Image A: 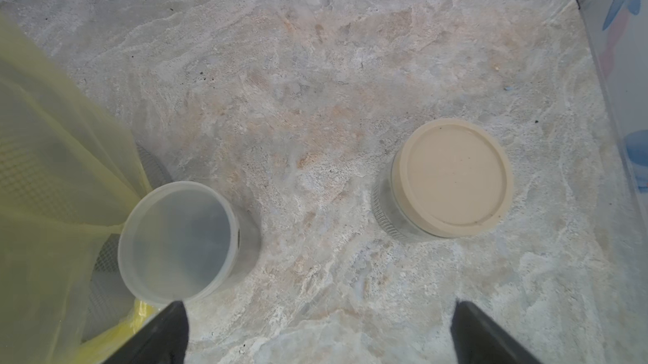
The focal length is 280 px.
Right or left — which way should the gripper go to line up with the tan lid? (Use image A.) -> Right.
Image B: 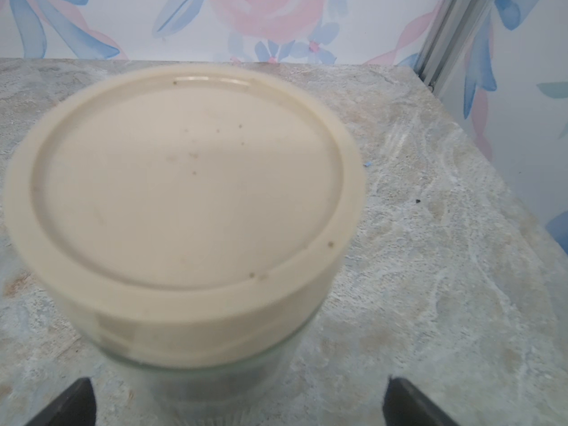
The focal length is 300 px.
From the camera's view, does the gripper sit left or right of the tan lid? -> Right.
